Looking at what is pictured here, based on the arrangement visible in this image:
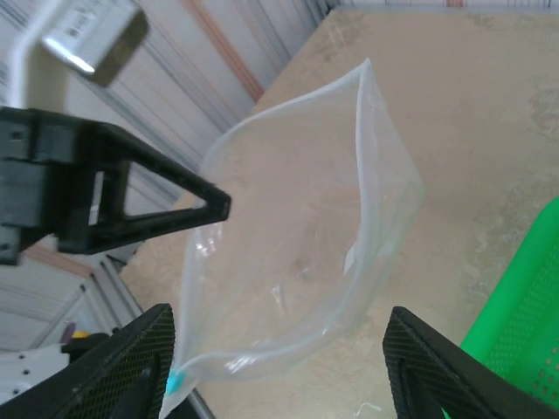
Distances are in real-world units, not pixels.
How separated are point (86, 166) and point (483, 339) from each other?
0.286 m

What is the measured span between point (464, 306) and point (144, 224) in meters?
0.329

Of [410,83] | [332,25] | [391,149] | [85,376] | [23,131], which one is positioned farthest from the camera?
[332,25]

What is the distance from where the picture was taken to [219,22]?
26.05 inches

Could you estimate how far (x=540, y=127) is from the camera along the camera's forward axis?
1.334ft

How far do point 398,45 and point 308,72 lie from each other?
0.171 metres

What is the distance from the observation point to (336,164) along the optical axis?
0.524 metres

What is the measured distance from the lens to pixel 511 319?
0.864ft

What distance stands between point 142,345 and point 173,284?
1.695 feet

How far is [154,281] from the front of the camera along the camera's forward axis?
596 millimetres

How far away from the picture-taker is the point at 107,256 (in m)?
0.702

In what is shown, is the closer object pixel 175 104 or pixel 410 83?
pixel 410 83

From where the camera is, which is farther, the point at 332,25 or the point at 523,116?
the point at 332,25

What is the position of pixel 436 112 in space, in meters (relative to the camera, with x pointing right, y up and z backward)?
(0.226, 0.136, -0.487)

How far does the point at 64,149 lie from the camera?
142mm

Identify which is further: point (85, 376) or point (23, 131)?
point (23, 131)

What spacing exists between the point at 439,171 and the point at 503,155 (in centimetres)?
7.2

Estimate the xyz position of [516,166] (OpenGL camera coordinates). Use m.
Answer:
(0.279, 0.048, -0.397)

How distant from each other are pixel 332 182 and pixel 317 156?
0.181 ft

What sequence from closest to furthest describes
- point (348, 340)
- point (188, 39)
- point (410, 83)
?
point (348, 340) < point (410, 83) < point (188, 39)

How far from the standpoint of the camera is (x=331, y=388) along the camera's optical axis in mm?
379

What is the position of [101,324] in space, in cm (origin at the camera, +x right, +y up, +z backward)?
(-31.1, -20.7, -60.5)

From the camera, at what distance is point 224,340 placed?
474mm
